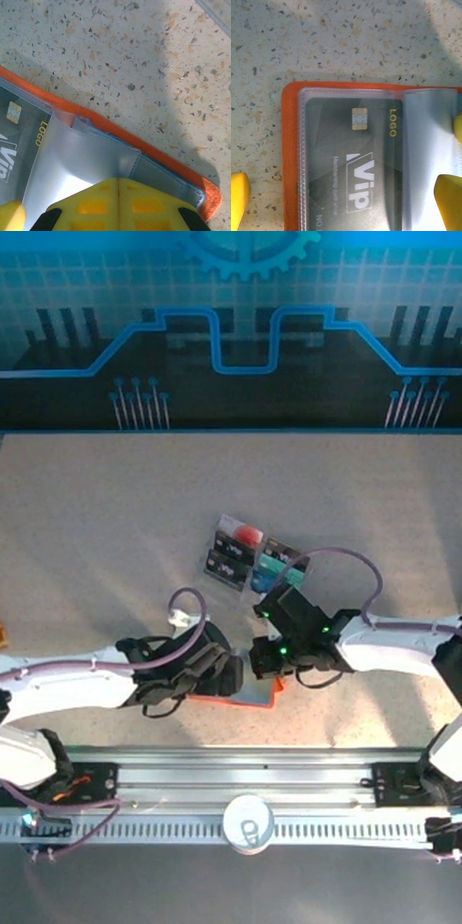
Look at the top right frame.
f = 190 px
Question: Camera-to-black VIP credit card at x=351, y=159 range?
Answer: around 100 millimetres

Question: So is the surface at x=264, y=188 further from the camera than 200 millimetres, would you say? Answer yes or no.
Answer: no

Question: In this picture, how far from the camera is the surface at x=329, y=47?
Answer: around 109 millimetres

